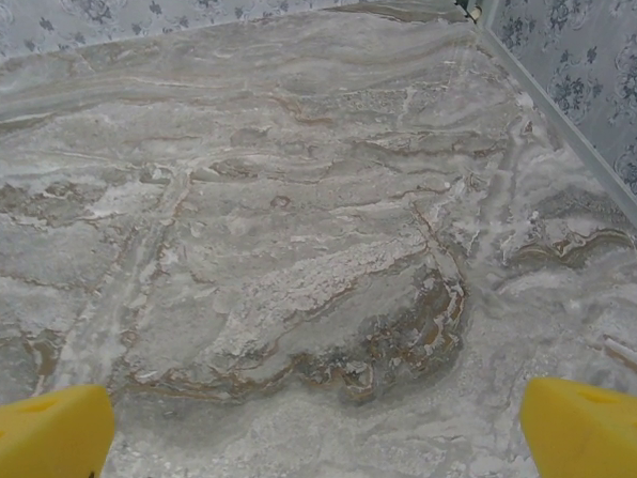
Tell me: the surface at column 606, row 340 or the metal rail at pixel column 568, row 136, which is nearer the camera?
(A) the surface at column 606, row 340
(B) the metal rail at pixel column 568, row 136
A
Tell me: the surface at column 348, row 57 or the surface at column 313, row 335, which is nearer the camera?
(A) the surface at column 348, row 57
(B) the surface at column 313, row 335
B
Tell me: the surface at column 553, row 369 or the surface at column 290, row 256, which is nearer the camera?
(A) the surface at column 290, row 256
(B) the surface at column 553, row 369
B
